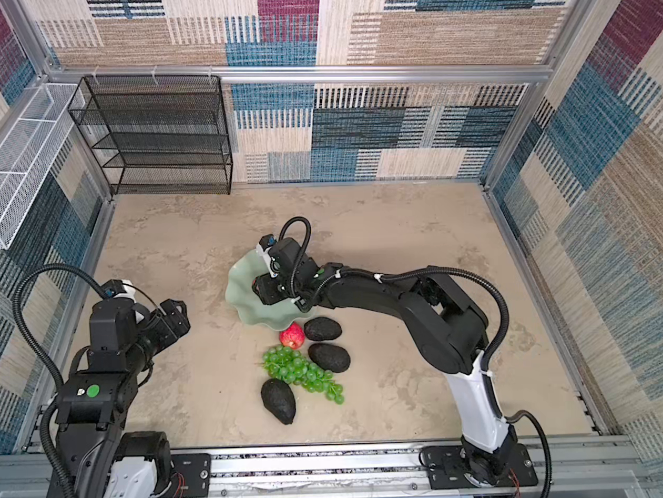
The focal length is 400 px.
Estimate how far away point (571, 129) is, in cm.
91.5
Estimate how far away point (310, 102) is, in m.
1.064
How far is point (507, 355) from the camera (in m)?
0.903
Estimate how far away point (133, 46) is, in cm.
92.3
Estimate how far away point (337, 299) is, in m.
0.706
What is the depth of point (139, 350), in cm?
60.8
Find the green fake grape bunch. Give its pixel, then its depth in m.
(282, 361), 0.860 m
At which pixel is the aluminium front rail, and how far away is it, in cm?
(373, 486), 73.9 cm
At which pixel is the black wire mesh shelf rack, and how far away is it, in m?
(155, 133), 1.127 m
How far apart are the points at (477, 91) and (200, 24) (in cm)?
71.4
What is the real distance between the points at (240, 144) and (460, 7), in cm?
63.9
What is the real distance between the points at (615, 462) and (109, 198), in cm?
139.2
